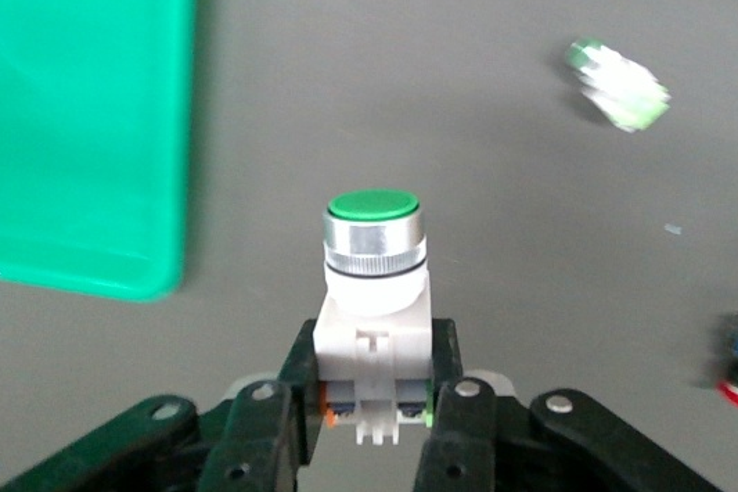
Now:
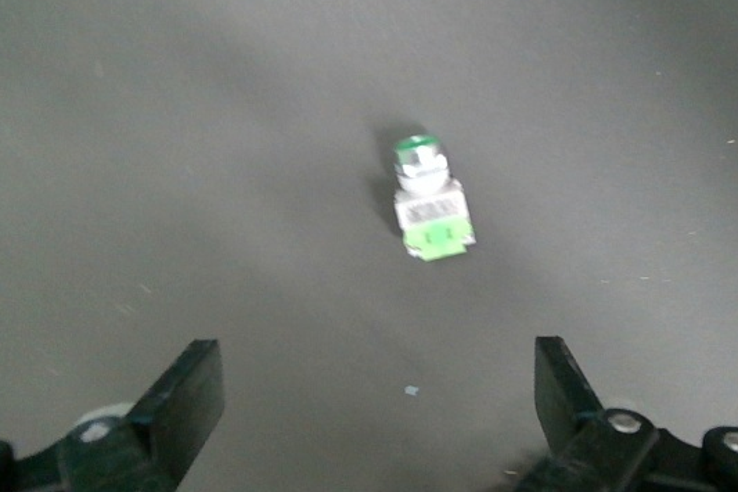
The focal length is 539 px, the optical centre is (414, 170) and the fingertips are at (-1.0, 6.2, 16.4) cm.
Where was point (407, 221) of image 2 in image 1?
[610, 107]
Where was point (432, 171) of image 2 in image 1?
[604, 60]
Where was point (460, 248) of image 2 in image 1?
[663, 107]
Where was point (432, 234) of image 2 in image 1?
[633, 107]
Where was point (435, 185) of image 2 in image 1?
[615, 70]
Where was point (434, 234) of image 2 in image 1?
[634, 106]
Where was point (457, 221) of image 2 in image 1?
[646, 87]
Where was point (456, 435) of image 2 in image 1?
[725, 242]
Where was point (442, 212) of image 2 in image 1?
[630, 87]
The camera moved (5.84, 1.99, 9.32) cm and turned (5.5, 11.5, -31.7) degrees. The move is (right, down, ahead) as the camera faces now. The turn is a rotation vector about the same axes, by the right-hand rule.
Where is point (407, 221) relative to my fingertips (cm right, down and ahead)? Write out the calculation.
Match in image 1: (610, 107)
Lens distortion: small
Without the rotation = (610, 107) rotated by (-5.5, -11.5, 31.7) degrees = (490, 237)
Parallax in x = 490 - 407 = 83 px
Pixels from centre = 490 - 414 = 76 px
Depth = (focal length * move right - pixels from centre * move ahead) / parallax = (539 * 5.84 - 76 * 9.32) / 83 = (3147.76 - 708.32) / 83 = 2439.44 / 83 = 29.4 cm
Right of the camera = (x - centre x) * depth / focal length = (407 - 414) * 29.4 / 539 = -0.4 cm
Down from the camera = (y - centre y) * depth / focal length = (221 - 170) * 29.4 / 539 = 2.8 cm
From the fingertips = (right, down, depth) - fingertips = (-0.4, 2.8, 29.4) - (-1.0, 6.2, 16.4) = (0.6, -3.4, 13.0) cm
Is that point where the fingertips would close? no
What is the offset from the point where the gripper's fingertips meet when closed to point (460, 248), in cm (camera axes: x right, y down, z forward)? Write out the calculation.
Match in image 1: (663, 107)
Lens distortion: small
Without the rotation = (663, 107) rotated by (-5.5, -11.5, 31.7) degrees = (530, 262)
Parallax in x = 530 - 460 = 70 px
Pixels from centre = 530 - 414 = 116 px
Depth = (focal length * move right - pixels from centre * move ahead) / parallax = (539 * 5.84 - 116 * 9.32) / 70 = (3147.76 - 1081.12) / 70 = 2066.64 / 70 = 29.5 cm
Right of the camera = (x - centre x) * depth / focal length = (460 - 414) * 29.5 / 539 = 2.5 cm
Down from the camera = (y - centre y) * depth / focal length = (248 - 170) * 29.5 / 539 = 4.3 cm
From the fingertips = (right, down, depth) - fingertips = (2.5, 4.3, 29.5) - (-1.0, 6.2, 16.4) = (3.5, -1.9, 13.1) cm
Is that point where the fingertips would close? no
